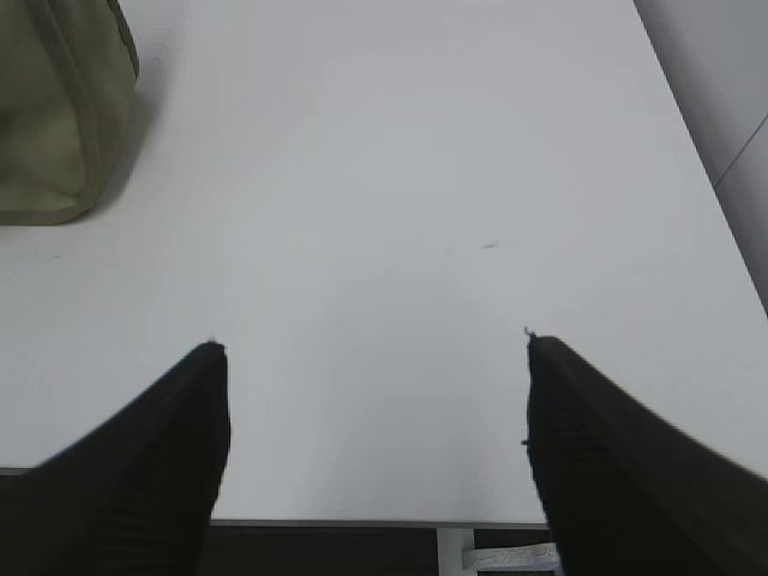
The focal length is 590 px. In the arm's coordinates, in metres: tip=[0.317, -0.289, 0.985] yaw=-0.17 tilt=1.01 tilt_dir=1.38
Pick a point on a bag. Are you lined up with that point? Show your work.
Bag: pixel (54, 108)
Spot straight below the gripper: (364, 553)
Error right in the picture ≈ -0.199 m
Error up in the picture ≈ 0.253 m
Picture right, in the arm's axes = (cos(yaw), sin(yaw)) = (cos(-0.17), sin(-0.17)) = (0.986, -0.169)
Picture up, in the arm's axes = (-sin(yaw), cos(yaw)) = (0.169, 0.986)
Move = error right × picture right + error up × picture up = -0.199 × (0.986, -0.169) + 0.253 × (0.169, 0.986) = (-0.153, 0.283) m
New position = tip + move = (0.317, -0.289) + (-0.153, 0.283) = (0.164, -0.006) m
Length of the move = √((-0.153)² + 0.283²) = 0.322 m
Lined up (within 0.02 m)? 0.322 ≥ 0.02, so no
